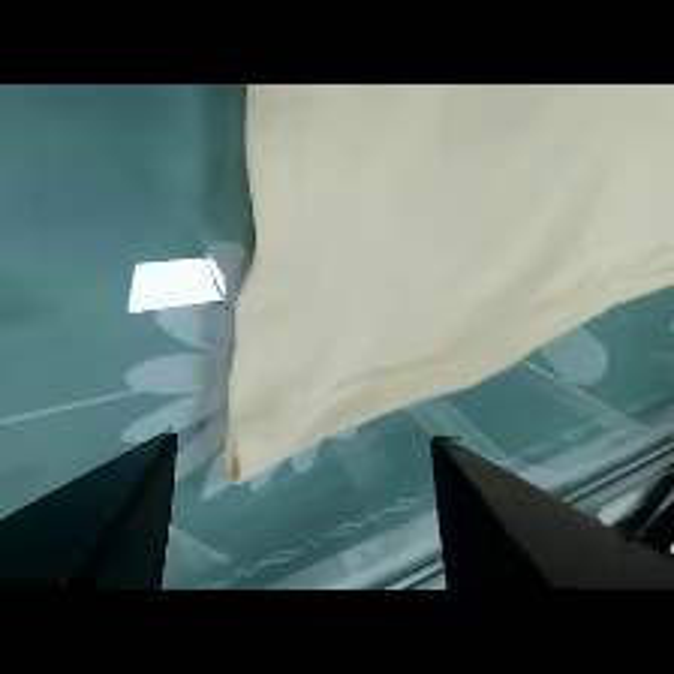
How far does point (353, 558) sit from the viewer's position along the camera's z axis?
1.189 ft

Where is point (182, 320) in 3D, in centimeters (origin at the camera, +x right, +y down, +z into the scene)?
(-3.7, -0.8, 20.3)

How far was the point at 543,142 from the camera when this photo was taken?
0.827 ft

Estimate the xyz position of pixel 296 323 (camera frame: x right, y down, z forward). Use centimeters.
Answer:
(-0.6, -0.8, 22.8)

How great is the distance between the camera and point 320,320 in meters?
0.234

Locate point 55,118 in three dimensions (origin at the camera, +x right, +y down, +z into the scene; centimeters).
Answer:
(-5.5, -4.9, 15.3)

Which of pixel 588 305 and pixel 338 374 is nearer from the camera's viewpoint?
pixel 338 374

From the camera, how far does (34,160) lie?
155 millimetres

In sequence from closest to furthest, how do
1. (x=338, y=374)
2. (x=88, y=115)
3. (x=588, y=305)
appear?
(x=88, y=115), (x=338, y=374), (x=588, y=305)

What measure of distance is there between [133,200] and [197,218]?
0.018 metres

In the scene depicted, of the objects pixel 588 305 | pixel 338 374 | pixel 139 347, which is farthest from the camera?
pixel 588 305

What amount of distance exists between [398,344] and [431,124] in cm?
8.5

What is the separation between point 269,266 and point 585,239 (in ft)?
0.545

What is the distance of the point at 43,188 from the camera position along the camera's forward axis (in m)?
0.159

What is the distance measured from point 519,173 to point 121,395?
0.155m

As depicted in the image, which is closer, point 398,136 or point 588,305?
point 398,136

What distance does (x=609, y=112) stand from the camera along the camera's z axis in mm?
266

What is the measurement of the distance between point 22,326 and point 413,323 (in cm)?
14.2

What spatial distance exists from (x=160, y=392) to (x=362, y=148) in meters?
0.092

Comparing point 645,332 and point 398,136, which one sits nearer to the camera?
point 398,136

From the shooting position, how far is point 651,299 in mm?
392

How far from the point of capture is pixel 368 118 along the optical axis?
0.202 m

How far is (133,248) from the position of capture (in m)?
0.181
